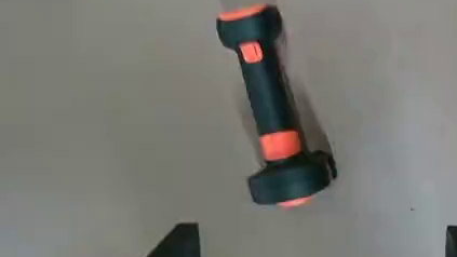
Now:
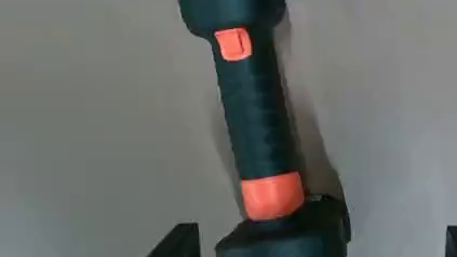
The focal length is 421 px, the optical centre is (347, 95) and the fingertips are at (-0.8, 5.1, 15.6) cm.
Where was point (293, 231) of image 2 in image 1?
[294, 164]
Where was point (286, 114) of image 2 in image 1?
[286, 95]
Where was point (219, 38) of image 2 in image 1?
[242, 49]
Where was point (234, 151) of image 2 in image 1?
[255, 118]
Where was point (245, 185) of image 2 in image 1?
[262, 138]
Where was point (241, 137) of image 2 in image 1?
[259, 108]
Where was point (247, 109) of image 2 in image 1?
[262, 91]
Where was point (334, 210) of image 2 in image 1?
[322, 156]
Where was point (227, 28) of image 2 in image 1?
[246, 43]
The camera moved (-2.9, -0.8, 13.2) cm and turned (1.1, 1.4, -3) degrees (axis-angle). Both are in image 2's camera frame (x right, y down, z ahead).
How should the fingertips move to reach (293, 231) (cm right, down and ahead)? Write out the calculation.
Match in image 1: (294, 164)
Lens distortion: small
Without the rotation = (294, 164) rotated by (-1.1, -1.4, 3) degrees = (280, 169)
Shift in y = 169 - 231 = -62 px
Pixels from centre = 169 - 95 = 74 px
Depth = (focal length * move down - pixels from centre * move ahead) / shift = (421 * (-0.8) - 74 * 13.2) / (-62) = (-336.8 - 976.8) / (-62) = -1313.6 / (-62) = 21.2 cm
Right of the camera = (x - centre x) * depth / focal length = (293 - 347) * 21.2 / 421 = -2.7 cm
Down from the camera = (y - centre y) * depth / focal length = (231 - 95) * 21.2 / 421 = 6.8 cm
Offset = (right, down, depth) - fingertips = (-2.7, 6.8, 21.2) - (-0.8, 5.1, 15.6) = (-1.9, 1.7, 5.6) cm
Is that point where the fingertips would close? no
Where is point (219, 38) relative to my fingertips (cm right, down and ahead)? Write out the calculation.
Match in image 1: (242, 49)
Lens distortion: small, but there's too little parallax to triangulate reliably
Depth by eye ≈ 20.2 cm
Right of the camera = (x - centre x) * depth / focal length = (219 - 347) * 20.2 / 421 = -6.1 cm
Down from the camera = (y - centre y) * depth / focal length = (38 - 95) * 20.2 / 421 = -2.7 cm
Offset = (right, down, depth) - fingertips = (-6.1, -2.7, 20.2) - (-0.8, 5.1, 15.6) = (-5.3, -7.8, 4.6) cm
Is that point where the fingertips would close? no
